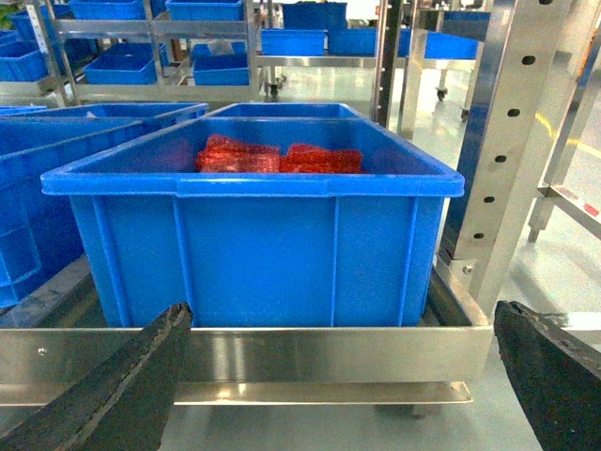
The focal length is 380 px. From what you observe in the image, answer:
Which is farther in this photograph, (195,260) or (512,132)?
(512,132)

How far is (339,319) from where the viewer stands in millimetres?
367

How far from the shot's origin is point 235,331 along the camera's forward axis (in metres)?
0.355

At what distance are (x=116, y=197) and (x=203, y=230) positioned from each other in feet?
0.242

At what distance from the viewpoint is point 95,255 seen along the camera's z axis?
335mm

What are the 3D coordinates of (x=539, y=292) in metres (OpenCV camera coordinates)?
(0.602, 0.151, 0.969)

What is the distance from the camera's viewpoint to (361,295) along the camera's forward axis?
356mm

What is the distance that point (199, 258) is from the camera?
335 millimetres

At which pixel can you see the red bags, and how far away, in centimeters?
(276,155), 67.0 centimeters

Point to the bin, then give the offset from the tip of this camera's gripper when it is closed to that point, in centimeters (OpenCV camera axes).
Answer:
[253, 244], offset (-5.5, -1.4, 22.7)

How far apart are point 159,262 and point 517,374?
0.305 m

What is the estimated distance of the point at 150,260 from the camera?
33.5 centimetres

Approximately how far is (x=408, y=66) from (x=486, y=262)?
2.259 feet

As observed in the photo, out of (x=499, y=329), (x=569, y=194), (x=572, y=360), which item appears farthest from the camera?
(x=569, y=194)

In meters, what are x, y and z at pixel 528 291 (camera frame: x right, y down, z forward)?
(0.575, 0.149, 0.973)

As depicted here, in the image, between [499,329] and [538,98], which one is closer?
[499,329]

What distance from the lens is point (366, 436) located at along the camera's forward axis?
0.634 metres

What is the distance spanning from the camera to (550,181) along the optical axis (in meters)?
1.103

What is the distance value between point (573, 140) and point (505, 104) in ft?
2.832
